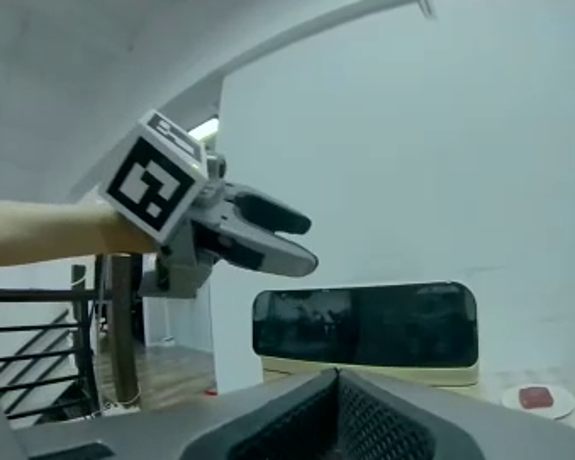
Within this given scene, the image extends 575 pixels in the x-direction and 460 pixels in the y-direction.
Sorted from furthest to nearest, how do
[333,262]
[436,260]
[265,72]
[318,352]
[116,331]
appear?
[116,331]
[265,72]
[333,262]
[436,260]
[318,352]

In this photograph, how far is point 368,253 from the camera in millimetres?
729

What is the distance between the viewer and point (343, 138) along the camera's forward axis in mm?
841

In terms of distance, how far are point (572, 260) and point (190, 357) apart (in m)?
4.138

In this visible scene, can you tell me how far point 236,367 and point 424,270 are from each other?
805mm

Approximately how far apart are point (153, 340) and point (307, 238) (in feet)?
15.177

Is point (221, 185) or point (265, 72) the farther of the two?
point (265, 72)

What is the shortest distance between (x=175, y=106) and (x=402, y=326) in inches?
72.40

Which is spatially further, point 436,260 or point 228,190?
point 436,260

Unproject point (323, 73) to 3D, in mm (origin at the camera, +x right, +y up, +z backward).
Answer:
(121, 627, -942)

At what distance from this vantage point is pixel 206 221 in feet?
0.674

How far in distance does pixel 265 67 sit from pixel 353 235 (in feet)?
3.065

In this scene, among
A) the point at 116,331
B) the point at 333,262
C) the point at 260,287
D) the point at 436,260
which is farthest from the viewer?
the point at 116,331

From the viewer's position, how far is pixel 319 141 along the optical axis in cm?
89.3

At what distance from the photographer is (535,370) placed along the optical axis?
40.8 centimetres

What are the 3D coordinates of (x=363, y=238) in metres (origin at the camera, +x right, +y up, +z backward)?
(0.229, -0.024, -0.746)

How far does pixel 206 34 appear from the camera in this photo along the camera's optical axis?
4.775 feet

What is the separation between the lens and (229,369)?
97.7 centimetres

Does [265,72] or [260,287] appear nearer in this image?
[260,287]

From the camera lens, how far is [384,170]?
742 mm

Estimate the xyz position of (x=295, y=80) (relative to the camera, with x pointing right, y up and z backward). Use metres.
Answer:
(0.017, 0.629, -1.014)

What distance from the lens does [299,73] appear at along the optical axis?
39.86 inches

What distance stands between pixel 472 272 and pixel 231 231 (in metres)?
0.639
